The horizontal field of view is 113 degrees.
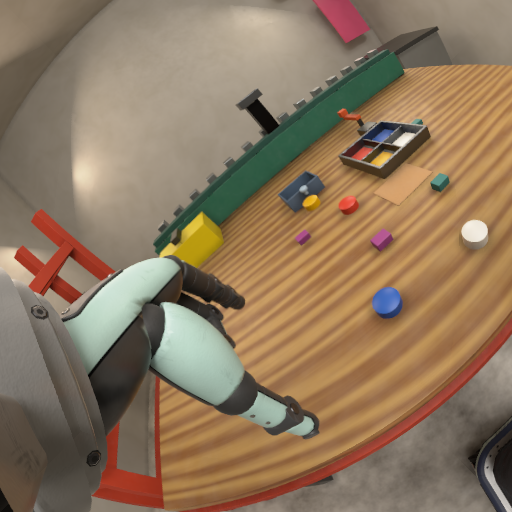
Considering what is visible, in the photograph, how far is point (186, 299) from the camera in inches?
5.29

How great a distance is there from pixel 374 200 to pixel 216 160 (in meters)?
2.409

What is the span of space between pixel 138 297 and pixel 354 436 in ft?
1.372

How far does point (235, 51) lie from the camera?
7.154 feet

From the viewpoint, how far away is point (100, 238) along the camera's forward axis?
9.224 feet

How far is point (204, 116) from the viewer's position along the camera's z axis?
2475 millimetres

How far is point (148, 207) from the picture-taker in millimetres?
2801

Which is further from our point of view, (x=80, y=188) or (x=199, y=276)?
(x=80, y=188)

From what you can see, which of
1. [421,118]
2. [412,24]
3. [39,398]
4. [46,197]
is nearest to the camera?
[39,398]

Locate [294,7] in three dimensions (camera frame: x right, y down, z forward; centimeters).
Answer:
(44.5, -287.2, 199.2)

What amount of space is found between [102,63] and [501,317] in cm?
337.1

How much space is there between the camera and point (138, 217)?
9.266ft

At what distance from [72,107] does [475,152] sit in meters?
3.315

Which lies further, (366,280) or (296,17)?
(296,17)

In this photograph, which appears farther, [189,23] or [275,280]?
[189,23]

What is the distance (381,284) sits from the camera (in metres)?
0.480

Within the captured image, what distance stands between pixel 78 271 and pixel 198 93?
95.91 inches

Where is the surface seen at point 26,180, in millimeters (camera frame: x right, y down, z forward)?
(-2807, -924, 2195)

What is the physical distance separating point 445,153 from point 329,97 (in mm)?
739

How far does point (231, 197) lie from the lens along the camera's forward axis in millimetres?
1220

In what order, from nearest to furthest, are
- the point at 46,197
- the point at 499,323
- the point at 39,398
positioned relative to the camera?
the point at 39,398 < the point at 499,323 < the point at 46,197

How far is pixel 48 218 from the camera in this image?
1.078 meters

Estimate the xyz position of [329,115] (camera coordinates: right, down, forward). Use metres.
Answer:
(0.364, -0.697, 1.121)
